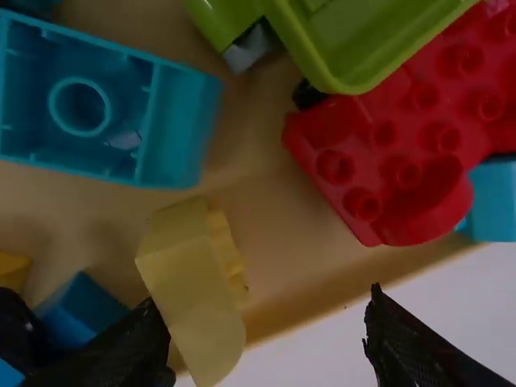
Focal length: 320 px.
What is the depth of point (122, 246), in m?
0.108
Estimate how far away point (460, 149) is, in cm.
9.5
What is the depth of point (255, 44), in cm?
8.0
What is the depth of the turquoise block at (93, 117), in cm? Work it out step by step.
Actual size ≈ 3.1 cm
Edges: (79, 173), (113, 43)
Size in pixels = √((113 - 79)² + (173 - 43)²) = 134 px
Depth = focal length × actual size / size in pixels = 320 × 3.1 / 134 = 7.4 cm
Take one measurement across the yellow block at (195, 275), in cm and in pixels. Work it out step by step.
Actual size ≈ 5.4 cm
Edges: (167, 208), (234, 367)
Size in pixels = √((234 - 167)² + (367 - 208)²) = 173 px
